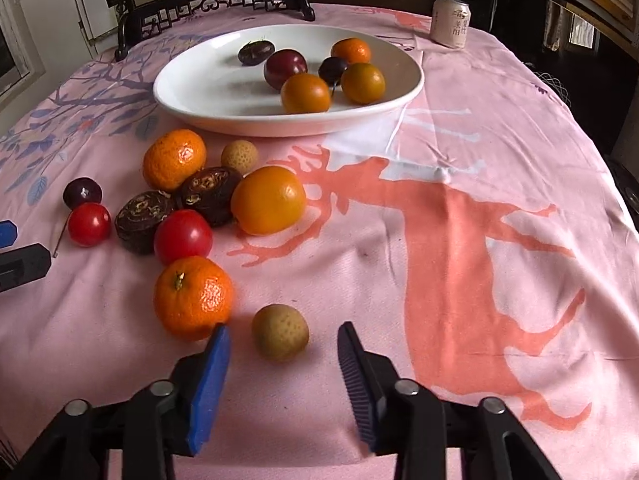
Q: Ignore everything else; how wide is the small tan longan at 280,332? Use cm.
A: Approximately 2.3 centimeters
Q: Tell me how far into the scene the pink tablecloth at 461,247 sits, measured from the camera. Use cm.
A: Approximately 15.3 centimeters
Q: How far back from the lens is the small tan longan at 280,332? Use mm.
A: Approximately 118 millimeters
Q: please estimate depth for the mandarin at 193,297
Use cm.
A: Approximately 12.4 centimeters
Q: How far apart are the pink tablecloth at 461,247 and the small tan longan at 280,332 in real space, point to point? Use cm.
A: Approximately 11.4 centimeters
